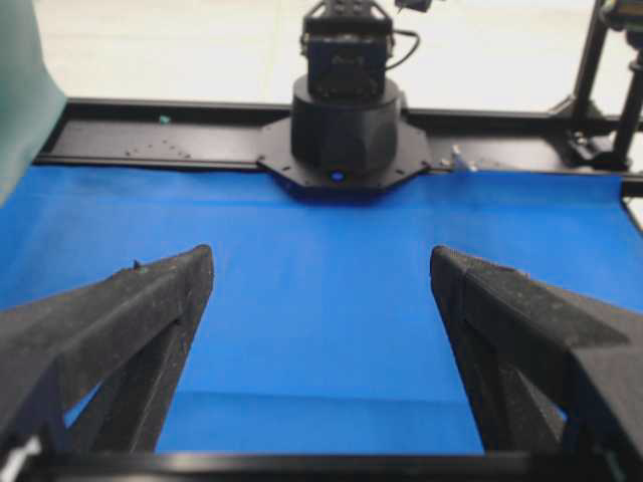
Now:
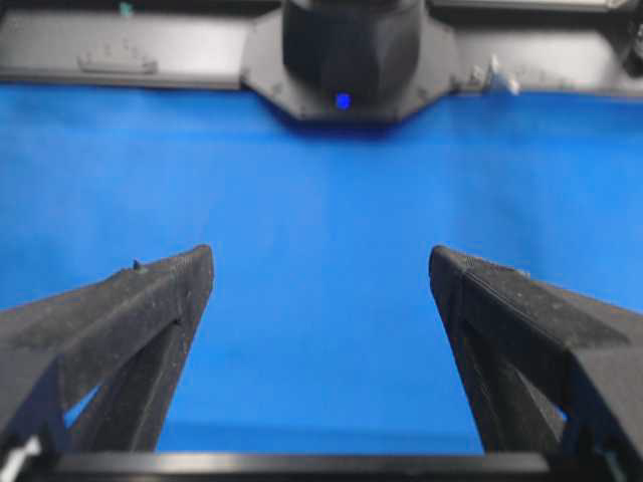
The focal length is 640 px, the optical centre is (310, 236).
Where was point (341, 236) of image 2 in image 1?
[336, 270]
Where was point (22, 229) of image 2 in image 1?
[84, 264]
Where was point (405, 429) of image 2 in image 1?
[388, 396]
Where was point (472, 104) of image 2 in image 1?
[440, 181]
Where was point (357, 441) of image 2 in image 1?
[350, 404]
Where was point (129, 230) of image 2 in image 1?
hidden
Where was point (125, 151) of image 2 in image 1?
[165, 212]
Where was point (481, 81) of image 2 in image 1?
[447, 166]
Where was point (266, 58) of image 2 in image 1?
[277, 148]
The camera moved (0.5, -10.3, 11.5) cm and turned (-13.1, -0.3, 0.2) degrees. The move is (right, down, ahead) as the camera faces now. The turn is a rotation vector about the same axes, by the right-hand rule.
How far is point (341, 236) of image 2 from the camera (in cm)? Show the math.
In image 1: (336, 270)
Lens distortion: small
Corrected for the turn = (336, 270) rotated by (13.1, 0.3, -0.2) degrees = (340, 122)
Parallax in y = 122 − 236 = -114 px
Pixels from centre = 122 − 236 = -114 px
Depth = (focal length × move down − pixels from centre × move ahead) ÷ parallax = (640 × (-10.3) − (-114) × 11.5) ÷ (-114) = (-6592 − (-1311)) ÷ (-114) = -5281 ÷ (-114) = 46.3 cm
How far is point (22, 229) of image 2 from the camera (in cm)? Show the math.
In image 1: (84, 264)
Lens distortion: small
Corrected for the turn = (84, 264) rotated by (13.1, 0.3, -0.2) degrees = (84, 117)
Parallax in y = 117 − 229 = -112 px
Pixels from centre = 117 − 236 = -119 px
Depth = (focal length × move down − pixels from centre × move ahead) ÷ parallax = (640 × (-10.3) − (-119) × 11.5) ÷ (-112) = (-6592 − (-1368.5)) ÷ (-112) = -5223.5 ÷ (-112) = 46.6 cm
